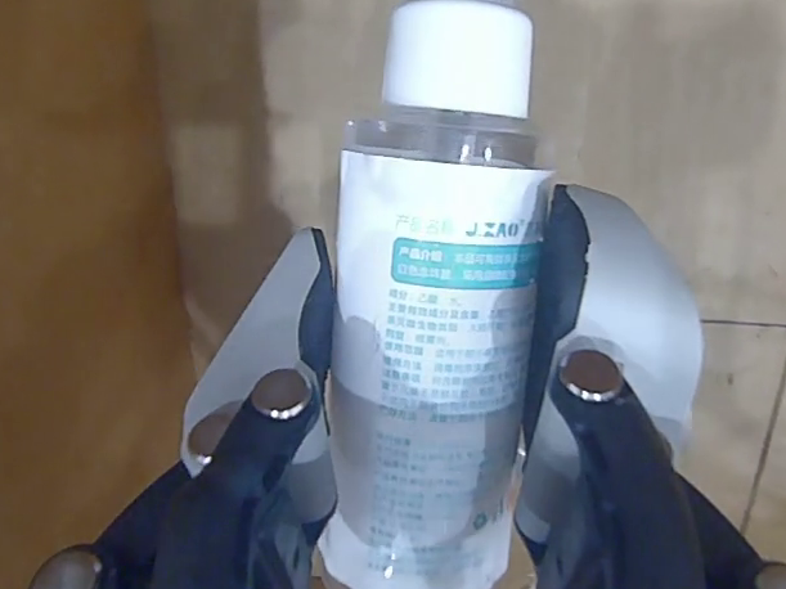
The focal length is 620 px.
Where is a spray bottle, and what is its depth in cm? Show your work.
Pixel: (445, 184)
Opposite edges: (337, 228), (540, 240)
Size in the image = √((540 − 337)² + (240 − 228)²) = 203 px
True size ≈ 3.5 cm
Distance from the camera = focal length × true size / size in the image = 620 × 3.5 / 203 = 10.7 cm
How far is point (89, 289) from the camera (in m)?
0.144
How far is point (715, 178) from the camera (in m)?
0.152
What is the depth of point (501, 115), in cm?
10.2
